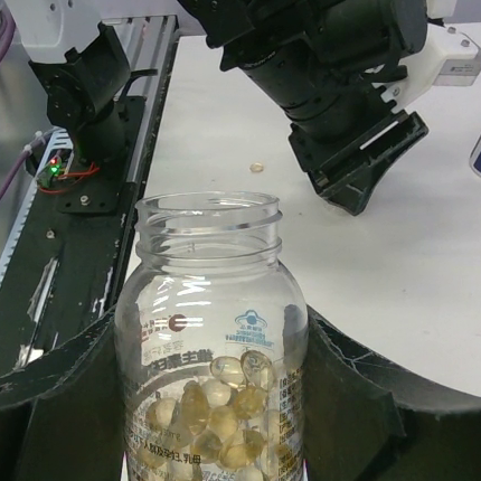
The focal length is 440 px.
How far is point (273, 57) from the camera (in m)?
0.284
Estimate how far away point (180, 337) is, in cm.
9.9
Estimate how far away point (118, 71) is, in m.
0.437
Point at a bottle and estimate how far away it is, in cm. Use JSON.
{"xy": [211, 312], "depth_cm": 9.9}
